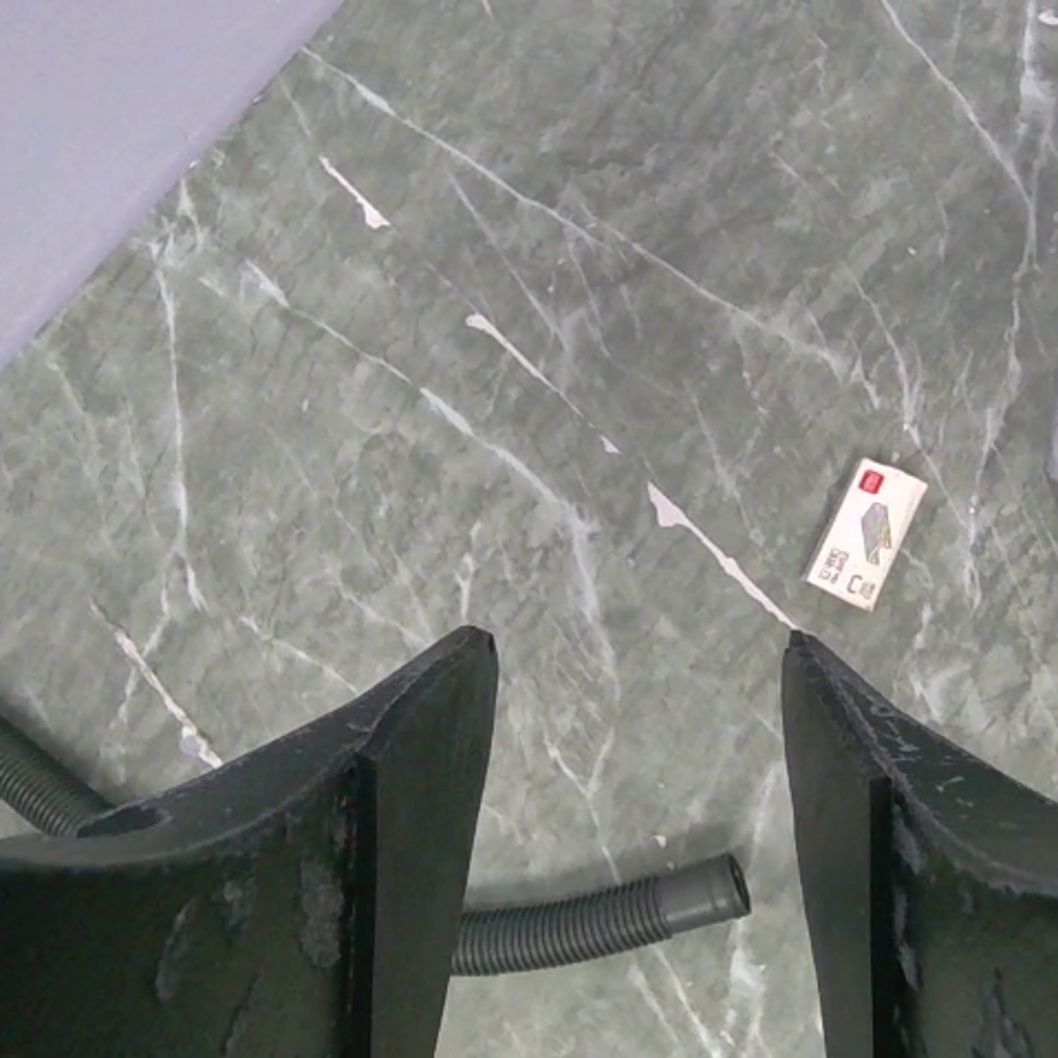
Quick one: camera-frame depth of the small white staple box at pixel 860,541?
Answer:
37.0 centimetres
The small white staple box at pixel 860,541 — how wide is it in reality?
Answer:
2.8 centimetres
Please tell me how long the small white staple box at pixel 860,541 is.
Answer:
5.4 centimetres
